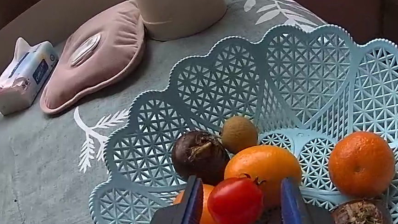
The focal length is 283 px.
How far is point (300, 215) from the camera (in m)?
0.091
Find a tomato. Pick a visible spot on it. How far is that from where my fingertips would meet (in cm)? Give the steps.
Where the fingertips would meet: at (242, 192), depth ~ 12.9 cm
Tomato: at (235, 202), depth ~ 13.0 cm
Forward = object depth - fingertip depth = 13.0 - 12.9 = 0.1 cm
Right of the fingertips ~ -0.3 cm
Down from the fingertips ~ 0.5 cm
Distance = sqrt(forward**2 + right**2 + down**2) = sqrt(0.1**2 + (-0.3)**2 + 0.5**2) = 0.6 cm
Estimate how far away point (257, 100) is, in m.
0.225
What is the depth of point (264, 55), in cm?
22.0
